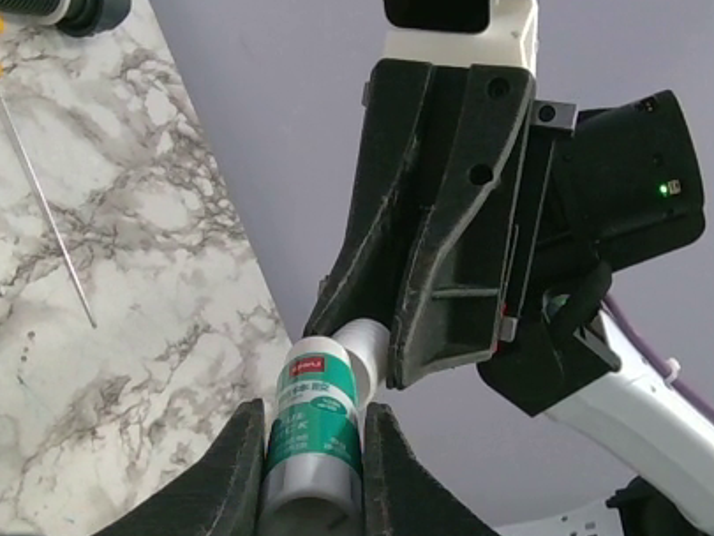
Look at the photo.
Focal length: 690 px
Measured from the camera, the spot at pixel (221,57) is 83 centimeters away.
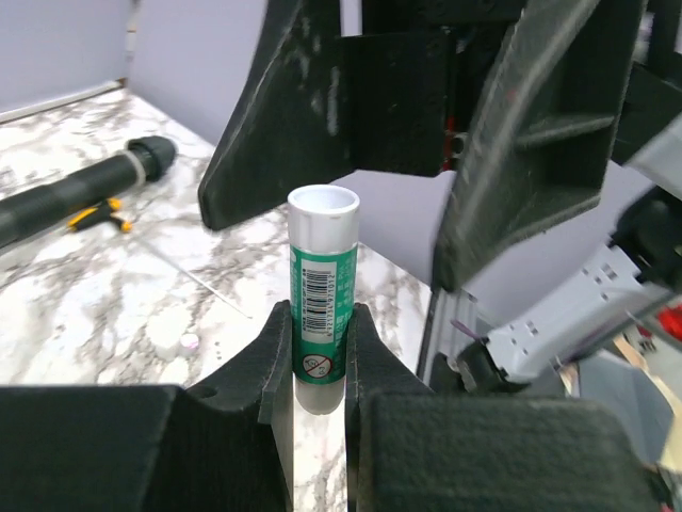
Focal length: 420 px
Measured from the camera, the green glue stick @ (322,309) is 12 centimeters away.
